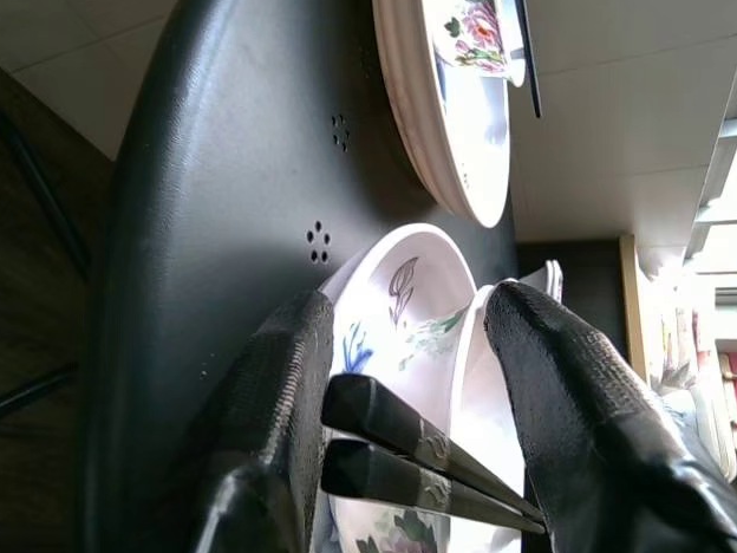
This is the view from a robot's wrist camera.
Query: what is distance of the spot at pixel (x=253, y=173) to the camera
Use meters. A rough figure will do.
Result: 0.13 meters from the camera.
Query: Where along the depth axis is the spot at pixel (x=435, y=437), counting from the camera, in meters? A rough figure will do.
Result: It's 0.11 meters away.
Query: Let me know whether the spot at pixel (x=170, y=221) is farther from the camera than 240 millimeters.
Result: nope
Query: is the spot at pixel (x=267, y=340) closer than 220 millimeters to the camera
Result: yep
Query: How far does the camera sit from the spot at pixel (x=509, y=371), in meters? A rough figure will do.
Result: Its depth is about 0.09 meters.
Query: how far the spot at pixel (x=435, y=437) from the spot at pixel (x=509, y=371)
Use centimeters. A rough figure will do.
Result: Roughly 3 centimeters.
